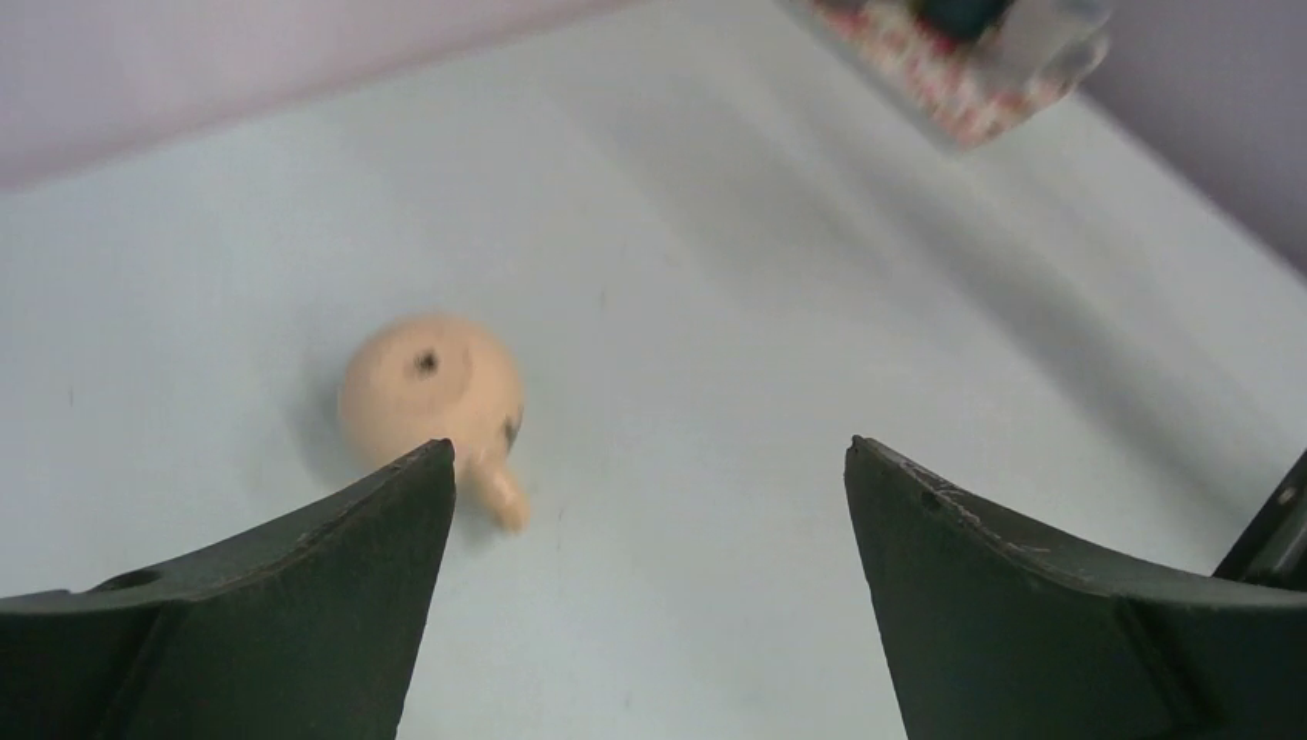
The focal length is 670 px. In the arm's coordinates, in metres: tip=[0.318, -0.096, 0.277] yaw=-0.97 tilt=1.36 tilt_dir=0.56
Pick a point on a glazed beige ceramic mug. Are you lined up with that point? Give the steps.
Glazed beige ceramic mug: at (433, 384)
Where the gripper would land, going straight down: (585, 619)
Gap right in the picture ≈ -0.089 m
Gap up in the picture ≈ 0.104 m
Picture right, in the arm's axes = (cos(yaw), sin(yaw)) = (cos(-0.97), sin(-0.97)) = (0.565, -0.825)
Picture up, in the arm's axes = (-sin(yaw), cos(yaw)) = (0.825, 0.565)
Move = gap right · picture right + gap up · picture up = -0.089 · (0.565, -0.825) + 0.104 · (0.825, 0.565) = (0.036, 0.132) m
Target = tip + move = (0.318, -0.096) + (0.036, 0.132) = (0.354, 0.036) m
Length of the move = √(0.036² + 0.132²) = 0.137 m
Lined up (within 0.02 m)? 0.137 ≥ 0.02, so no
